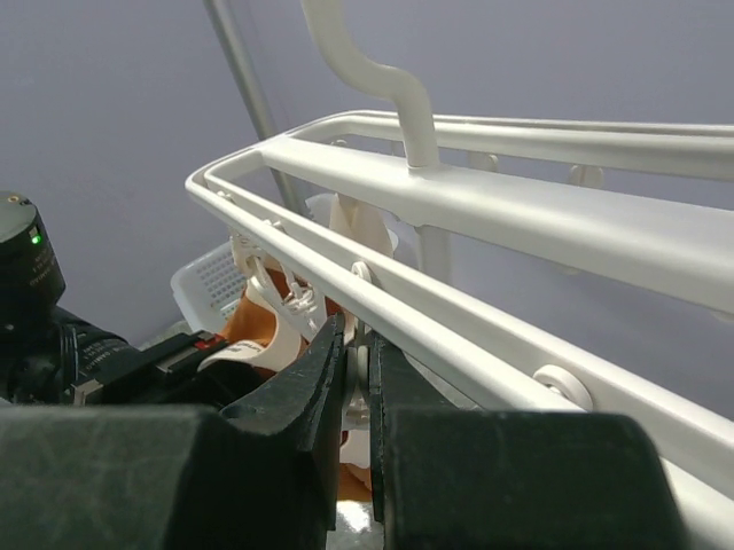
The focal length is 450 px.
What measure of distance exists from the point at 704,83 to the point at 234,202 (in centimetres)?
33.9

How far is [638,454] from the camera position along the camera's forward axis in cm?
3.3

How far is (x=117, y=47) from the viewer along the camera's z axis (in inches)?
25.70

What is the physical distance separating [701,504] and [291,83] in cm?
82.2

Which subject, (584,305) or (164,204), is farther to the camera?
(164,204)

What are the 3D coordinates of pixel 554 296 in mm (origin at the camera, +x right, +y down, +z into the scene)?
(225, 29, 568)

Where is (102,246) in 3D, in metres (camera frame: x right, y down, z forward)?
(-0.457, -0.043, 0.748)

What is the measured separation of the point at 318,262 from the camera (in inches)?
5.99

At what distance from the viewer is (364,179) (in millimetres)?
186

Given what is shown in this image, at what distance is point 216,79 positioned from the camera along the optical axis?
0.757 metres

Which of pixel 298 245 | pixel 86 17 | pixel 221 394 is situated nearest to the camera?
pixel 298 245

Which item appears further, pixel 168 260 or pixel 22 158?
pixel 168 260

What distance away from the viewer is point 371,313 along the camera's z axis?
0.127m

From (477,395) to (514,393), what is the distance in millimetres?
10

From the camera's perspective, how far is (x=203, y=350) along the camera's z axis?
0.262 meters

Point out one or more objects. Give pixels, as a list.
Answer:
- small white dangling clip (301,305)
- white plastic parallel-bar hanger (516,218)

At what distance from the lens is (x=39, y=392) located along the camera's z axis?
22.9 cm
